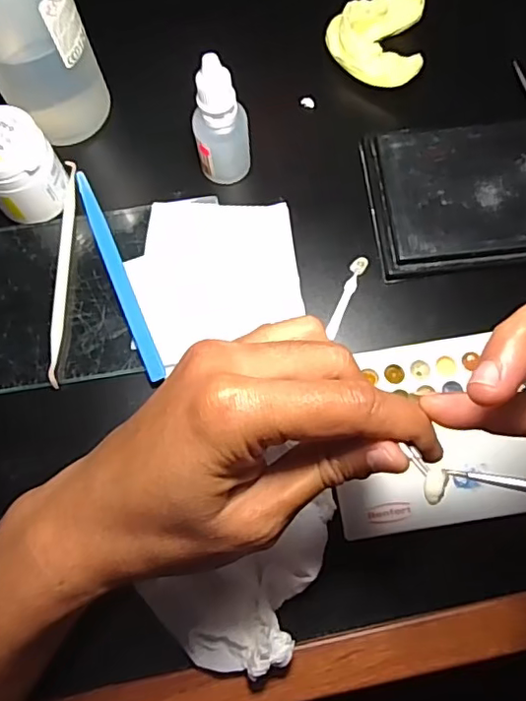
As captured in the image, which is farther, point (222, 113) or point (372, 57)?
point (372, 57)

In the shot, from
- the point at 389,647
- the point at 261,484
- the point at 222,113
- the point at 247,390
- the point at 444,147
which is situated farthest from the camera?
the point at 444,147

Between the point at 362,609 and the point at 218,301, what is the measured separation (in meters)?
0.189

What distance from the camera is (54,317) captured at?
12.29 inches

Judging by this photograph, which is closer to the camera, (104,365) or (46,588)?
(46,588)

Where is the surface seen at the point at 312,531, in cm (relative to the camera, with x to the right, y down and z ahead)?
(2.4, 8.6, 26.9)

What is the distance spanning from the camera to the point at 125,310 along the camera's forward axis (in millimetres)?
313

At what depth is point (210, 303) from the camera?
0.323m

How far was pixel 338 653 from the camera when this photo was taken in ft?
0.871

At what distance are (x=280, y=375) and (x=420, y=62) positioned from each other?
9.89 inches

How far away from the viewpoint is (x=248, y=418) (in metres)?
0.179

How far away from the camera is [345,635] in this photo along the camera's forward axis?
26.8cm

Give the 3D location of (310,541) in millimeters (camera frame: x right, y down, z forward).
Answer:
(23, 91, 269)

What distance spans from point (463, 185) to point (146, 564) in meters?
0.264

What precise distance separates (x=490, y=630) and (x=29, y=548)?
210 mm

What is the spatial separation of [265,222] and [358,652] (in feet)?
0.764

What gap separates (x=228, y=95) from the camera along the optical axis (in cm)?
29.2

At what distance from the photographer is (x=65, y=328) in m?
0.315

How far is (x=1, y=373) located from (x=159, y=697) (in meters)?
0.182

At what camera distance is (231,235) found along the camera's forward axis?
33.5 centimetres

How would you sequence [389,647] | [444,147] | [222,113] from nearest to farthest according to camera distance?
1. [389,647]
2. [222,113]
3. [444,147]

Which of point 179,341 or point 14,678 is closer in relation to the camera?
point 14,678

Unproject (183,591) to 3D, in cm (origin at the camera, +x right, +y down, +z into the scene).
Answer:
(-3.8, 11.5, 26.8)
